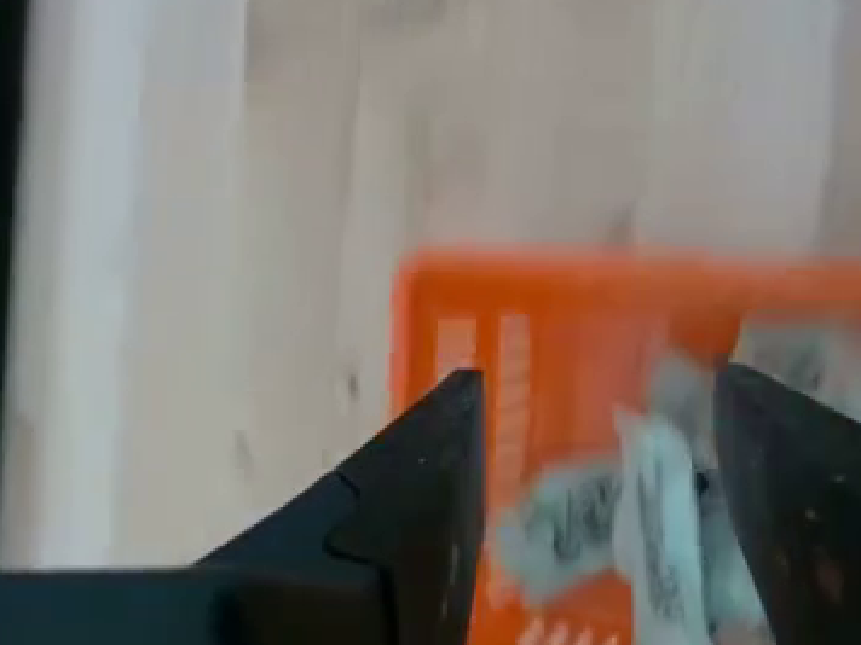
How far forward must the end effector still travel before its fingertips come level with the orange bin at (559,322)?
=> 9.8 cm.
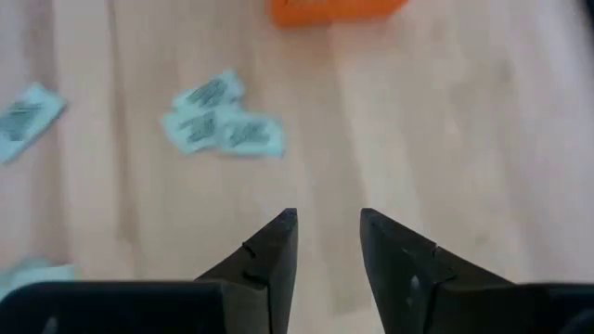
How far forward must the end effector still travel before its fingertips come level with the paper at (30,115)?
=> 13.1 cm.
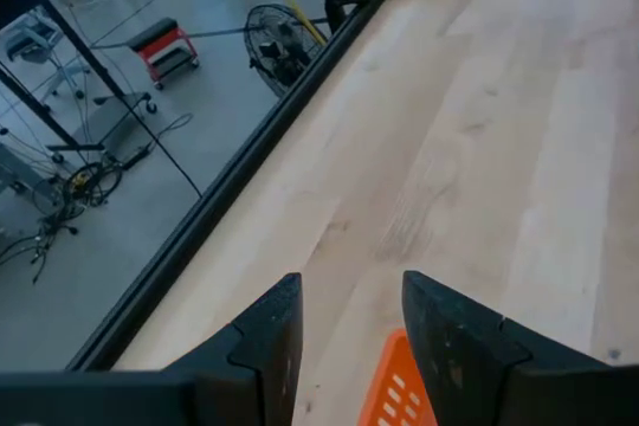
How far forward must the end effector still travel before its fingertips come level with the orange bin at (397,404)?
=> 4.8 cm.
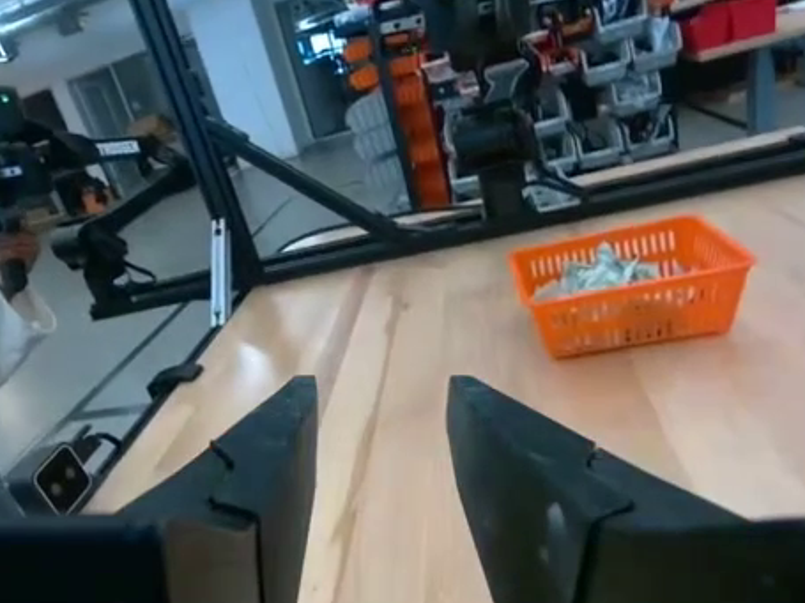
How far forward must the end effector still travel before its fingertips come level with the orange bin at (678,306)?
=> 27.5 cm.
